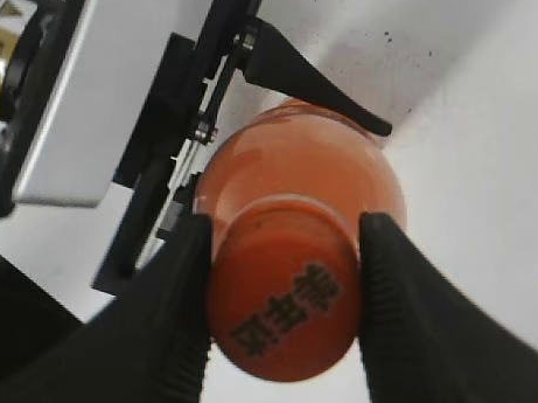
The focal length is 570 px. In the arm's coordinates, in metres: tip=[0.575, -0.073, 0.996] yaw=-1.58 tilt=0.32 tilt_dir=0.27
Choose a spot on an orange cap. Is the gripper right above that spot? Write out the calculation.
Orange cap: pixel (285, 304)
Going straight down, the gripper lands at: (287, 259)
Gap right in the image: about 0.001 m
Gap up in the image: about -0.002 m
Image right, in the arm's axes = (cos(yaw), sin(yaw)) = (cos(-1.58), sin(-1.58)) = (-0.009, -1.000)
Image up, in the arm's axes = (-sin(yaw), cos(yaw)) = (1.000, -0.009)
Move = gap right * image right + gap up * image up = 0.001 * (-0.009, -1.000) + (-0.002) * (1.000, -0.009) = (-0.002, -0.001) m
Goal = tip + move = (0.575, -0.073) + (-0.002, -0.001) = (0.573, -0.074) m
Distance to move = sqrt((-0.002)^2 + (-0.001)^2) = 0.002 m
Lined up (within 0.02 m)? 0.002 < 0.02, so yes
